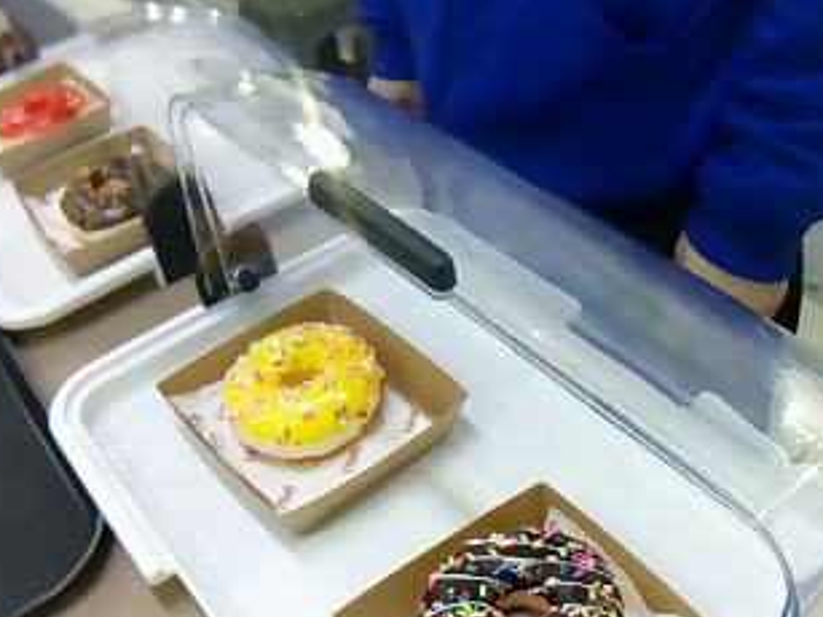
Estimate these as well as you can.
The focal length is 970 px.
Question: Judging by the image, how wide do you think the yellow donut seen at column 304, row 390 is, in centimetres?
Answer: The yellow donut seen at column 304, row 390: about 9.1 centimetres.

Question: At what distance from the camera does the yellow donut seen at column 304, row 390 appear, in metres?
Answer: Its depth is about 0.549 metres.

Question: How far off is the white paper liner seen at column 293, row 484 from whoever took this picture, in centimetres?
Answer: Roughly 53.3 centimetres from the viewpoint.

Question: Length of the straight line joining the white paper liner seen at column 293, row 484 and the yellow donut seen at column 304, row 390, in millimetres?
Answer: About 55 millimetres.

